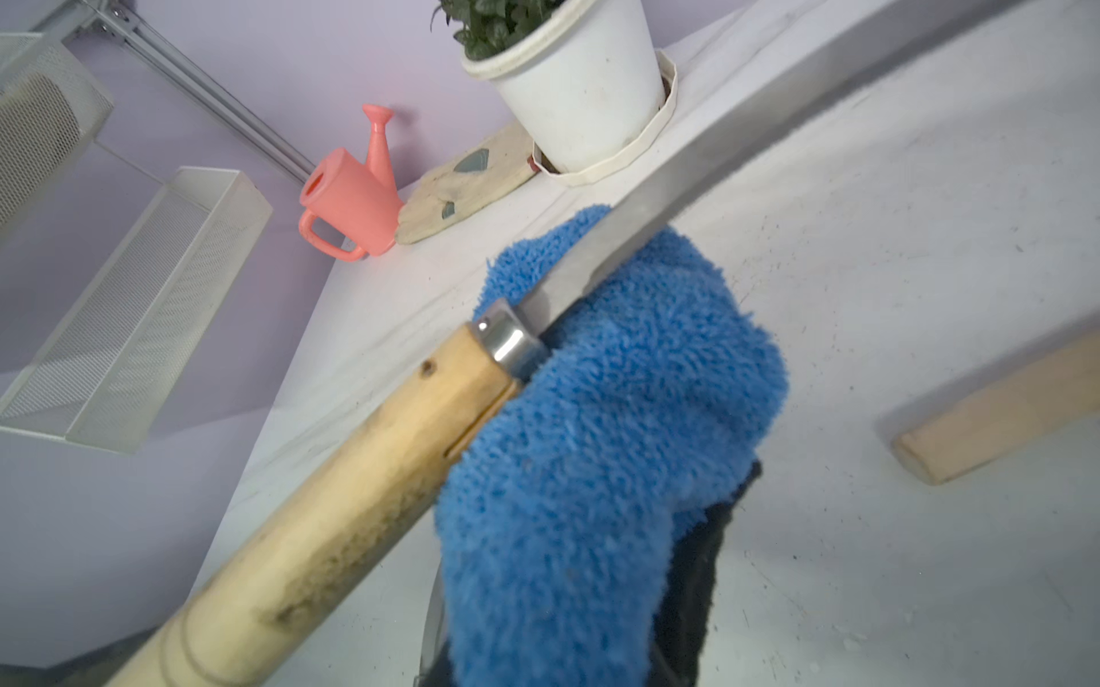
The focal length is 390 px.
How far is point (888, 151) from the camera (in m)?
0.251
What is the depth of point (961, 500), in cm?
17.0
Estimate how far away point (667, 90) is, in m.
0.383
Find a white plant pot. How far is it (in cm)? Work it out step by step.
Position in the image: (578, 84)
Opposite edges: (516, 117), (651, 45)
Size in pixels = √((651 - 516)² + (117 - 45)²) = 153 px
Real size ≈ 13.0 cm
Depth = focal length × real size / size in pixels = 390 × 13.0 / 153 = 33.1 cm
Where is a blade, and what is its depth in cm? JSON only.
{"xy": [907, 27], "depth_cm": 4.9}
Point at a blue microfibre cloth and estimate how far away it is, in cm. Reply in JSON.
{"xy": [590, 476], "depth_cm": 5.5}
